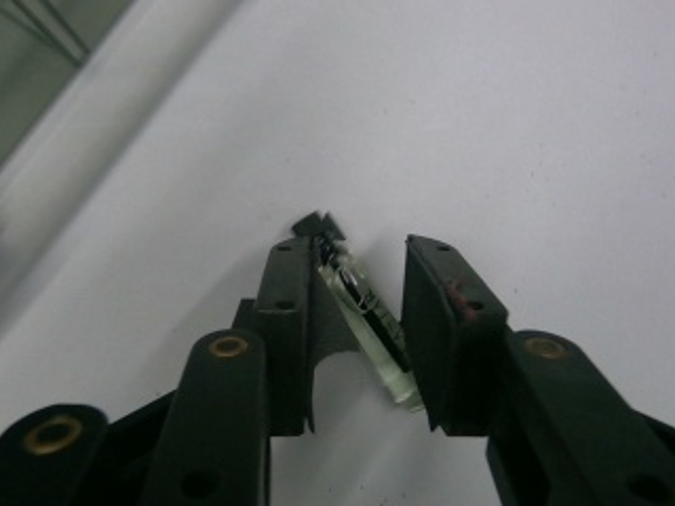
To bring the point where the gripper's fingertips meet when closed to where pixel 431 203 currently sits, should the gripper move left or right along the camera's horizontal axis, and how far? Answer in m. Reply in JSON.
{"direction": "right", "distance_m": 0.020}

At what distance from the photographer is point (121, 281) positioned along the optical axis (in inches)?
4.25

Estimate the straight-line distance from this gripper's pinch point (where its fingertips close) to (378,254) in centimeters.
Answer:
1.0

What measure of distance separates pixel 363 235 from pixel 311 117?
0.03 metres

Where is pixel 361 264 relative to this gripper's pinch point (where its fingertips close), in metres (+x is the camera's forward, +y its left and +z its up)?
(0.000, -0.002, 0.005)

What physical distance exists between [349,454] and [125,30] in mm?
119

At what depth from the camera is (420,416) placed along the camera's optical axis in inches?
4.44

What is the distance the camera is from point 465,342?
71mm

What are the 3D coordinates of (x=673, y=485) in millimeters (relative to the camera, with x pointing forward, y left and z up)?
(47, -33, -23)

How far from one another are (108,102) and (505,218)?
104mm

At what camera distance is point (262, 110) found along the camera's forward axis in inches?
4.52

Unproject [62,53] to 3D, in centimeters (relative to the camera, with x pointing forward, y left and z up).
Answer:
(10.6, 6.6, 4.8)

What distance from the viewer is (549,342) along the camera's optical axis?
71mm

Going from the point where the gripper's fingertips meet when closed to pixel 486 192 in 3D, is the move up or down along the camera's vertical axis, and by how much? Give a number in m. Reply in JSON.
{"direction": "up", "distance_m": 0.023}

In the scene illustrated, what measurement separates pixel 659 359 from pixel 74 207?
0.15 m

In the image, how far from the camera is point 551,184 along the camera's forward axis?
121 millimetres

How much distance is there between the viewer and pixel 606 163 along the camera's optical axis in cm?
12.3

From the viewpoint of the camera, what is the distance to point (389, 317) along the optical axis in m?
0.11

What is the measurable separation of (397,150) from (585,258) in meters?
0.06

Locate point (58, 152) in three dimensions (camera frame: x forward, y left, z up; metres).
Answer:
(0.109, 0.069, 0.025)

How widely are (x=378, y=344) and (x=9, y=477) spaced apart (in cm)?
7.4

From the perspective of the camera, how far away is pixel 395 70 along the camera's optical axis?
11.9 centimetres
